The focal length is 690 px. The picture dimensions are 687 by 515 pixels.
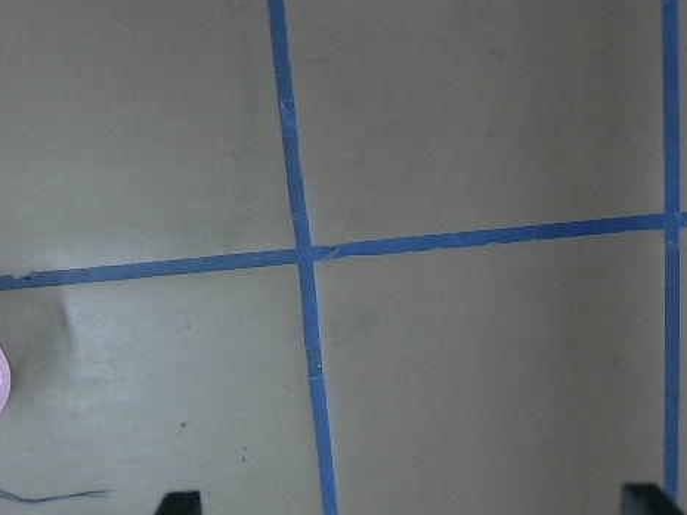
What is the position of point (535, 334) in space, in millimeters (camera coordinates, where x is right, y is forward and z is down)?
(127, 453, 51)

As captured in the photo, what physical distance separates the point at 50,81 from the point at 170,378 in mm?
204

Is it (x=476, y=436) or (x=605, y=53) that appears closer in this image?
(x=605, y=53)

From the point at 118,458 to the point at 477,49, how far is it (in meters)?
0.36

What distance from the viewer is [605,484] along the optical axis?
474mm

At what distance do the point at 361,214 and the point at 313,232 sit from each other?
3.2cm

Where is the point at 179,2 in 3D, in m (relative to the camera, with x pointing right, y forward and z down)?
(-0.099, 0.416, -0.154)

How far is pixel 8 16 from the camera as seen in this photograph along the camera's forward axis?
420 mm

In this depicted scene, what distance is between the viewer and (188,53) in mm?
422

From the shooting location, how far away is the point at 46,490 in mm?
483

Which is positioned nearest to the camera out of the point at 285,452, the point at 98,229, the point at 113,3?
the point at 113,3

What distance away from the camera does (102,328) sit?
1.502 ft

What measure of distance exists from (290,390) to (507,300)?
0.16m

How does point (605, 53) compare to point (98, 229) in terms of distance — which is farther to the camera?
point (98, 229)

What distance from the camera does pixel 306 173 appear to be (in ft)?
1.43

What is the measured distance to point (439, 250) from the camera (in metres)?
0.44

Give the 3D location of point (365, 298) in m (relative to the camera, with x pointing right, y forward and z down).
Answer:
(0.015, 0.451, 0.027)

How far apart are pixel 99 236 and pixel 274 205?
115mm

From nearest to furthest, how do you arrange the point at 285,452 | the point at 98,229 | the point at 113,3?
the point at 113,3
the point at 98,229
the point at 285,452

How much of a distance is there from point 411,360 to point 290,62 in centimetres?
20.7

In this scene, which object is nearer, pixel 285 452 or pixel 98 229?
pixel 98 229

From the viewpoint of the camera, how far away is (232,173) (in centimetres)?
43.6

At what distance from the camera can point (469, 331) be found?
454mm
